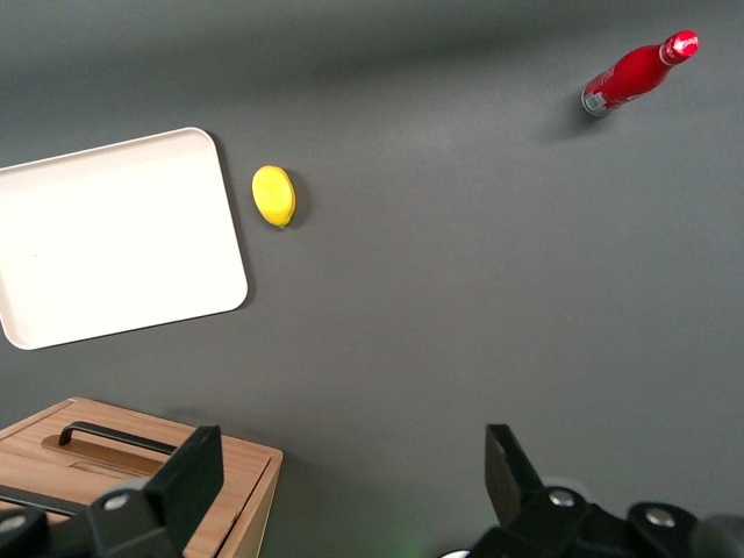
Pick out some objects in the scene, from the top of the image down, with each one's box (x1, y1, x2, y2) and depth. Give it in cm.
1. red bottle: [581, 30, 699, 116]; 50.1 cm
2. white tray: [0, 128, 248, 349]; 66.0 cm
3. yellow lemon: [252, 165, 295, 228]; 61.3 cm
4. wooden box: [0, 398, 282, 558]; 52.4 cm

